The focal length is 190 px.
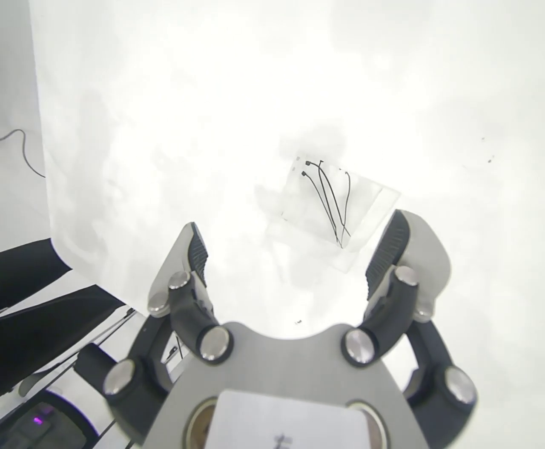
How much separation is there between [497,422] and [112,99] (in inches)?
25.25

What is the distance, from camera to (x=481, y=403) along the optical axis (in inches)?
9.41

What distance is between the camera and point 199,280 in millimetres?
85

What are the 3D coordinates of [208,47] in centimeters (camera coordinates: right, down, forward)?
(-8.0, -16.2, 19.0)

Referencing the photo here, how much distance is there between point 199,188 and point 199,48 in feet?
0.483

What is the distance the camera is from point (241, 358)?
0.055 m

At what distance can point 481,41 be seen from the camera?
14.0 cm

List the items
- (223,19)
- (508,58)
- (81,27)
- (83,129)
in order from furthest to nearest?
(83,129), (81,27), (223,19), (508,58)

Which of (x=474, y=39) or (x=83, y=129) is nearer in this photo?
(x=474, y=39)

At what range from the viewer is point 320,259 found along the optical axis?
233mm

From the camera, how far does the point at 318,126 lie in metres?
0.187

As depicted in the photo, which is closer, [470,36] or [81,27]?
[470,36]

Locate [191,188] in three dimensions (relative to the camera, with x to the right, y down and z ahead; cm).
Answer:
(-12.7, -2.8, 24.7)

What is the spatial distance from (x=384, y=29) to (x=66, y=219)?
1.679 ft

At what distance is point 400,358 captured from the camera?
247 millimetres

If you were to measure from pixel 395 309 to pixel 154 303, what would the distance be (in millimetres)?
93

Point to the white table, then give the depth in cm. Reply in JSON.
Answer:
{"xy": [170, 106], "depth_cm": 21.9}

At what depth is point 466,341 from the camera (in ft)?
0.716

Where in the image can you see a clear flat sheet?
(370, 197)
